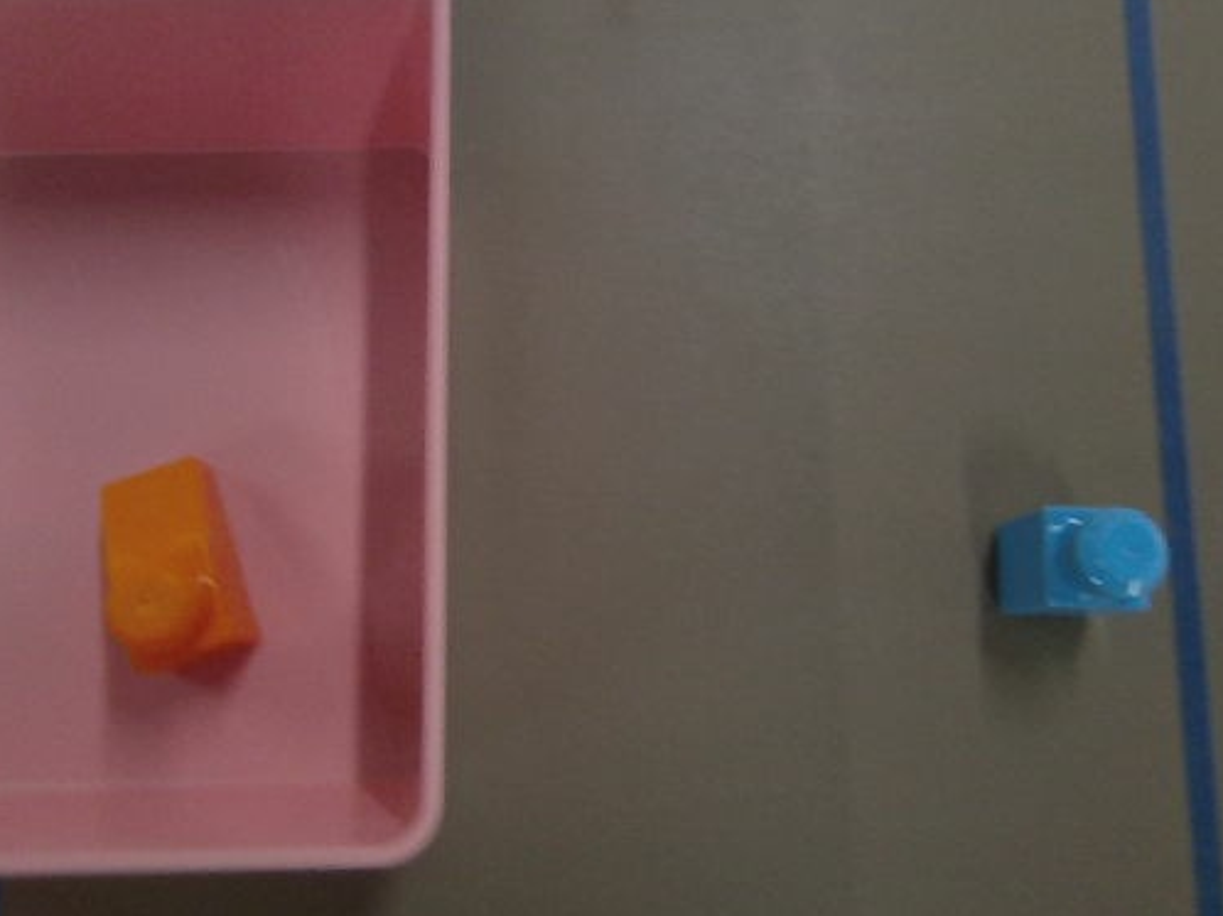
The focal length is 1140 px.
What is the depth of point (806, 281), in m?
0.406
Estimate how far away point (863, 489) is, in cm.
39.2
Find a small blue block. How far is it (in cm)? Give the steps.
Pixel: (1079, 561)
Opposite edges: (1083, 509), (1083, 612)
Span in the image = 612 − 509 = 103 px
Real span ≈ 3.2 cm
Depth = focal length × real span ÷ span in the image = 1140 × 3.2 ÷ 103 = 35.4 cm
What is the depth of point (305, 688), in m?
0.372
